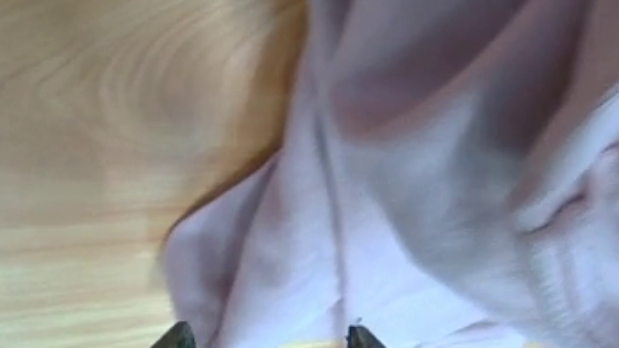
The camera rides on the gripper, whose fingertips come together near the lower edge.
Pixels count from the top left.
Is the pink cloth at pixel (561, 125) left or right of the robot hand?
right
